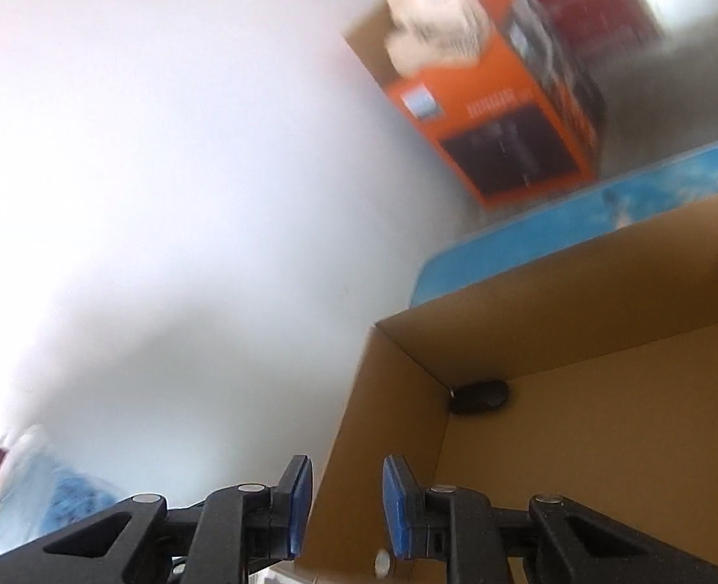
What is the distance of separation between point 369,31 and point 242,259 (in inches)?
31.72

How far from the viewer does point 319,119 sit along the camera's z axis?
1292mm

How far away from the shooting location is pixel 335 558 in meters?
0.301

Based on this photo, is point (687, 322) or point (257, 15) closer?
point (687, 322)

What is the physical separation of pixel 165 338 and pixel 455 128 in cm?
97.9

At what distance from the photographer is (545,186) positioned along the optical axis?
135.7 centimetres

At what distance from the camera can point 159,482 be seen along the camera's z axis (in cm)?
81.7

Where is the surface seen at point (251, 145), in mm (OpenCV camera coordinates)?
(-259, -364, 1129)

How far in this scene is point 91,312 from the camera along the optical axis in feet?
2.660

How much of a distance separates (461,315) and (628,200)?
24.1 cm

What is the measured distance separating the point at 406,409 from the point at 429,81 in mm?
1100

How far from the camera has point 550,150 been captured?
49.18 inches

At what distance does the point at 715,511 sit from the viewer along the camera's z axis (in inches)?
8.01

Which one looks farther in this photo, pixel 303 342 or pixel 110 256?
pixel 303 342

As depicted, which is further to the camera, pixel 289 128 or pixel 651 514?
pixel 289 128

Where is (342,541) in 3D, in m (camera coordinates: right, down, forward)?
(-0.011, 0.176, 0.311)

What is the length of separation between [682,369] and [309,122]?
1.163 metres

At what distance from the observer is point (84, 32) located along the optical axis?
2.906ft

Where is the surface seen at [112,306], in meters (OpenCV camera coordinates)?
(-0.470, 0.017, 0.839)

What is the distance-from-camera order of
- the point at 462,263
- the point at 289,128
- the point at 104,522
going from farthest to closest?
1. the point at 289,128
2. the point at 462,263
3. the point at 104,522

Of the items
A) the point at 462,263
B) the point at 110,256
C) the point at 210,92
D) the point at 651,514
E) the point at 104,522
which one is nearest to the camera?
the point at 104,522

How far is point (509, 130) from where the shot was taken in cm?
126.0

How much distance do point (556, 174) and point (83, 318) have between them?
1.258 meters
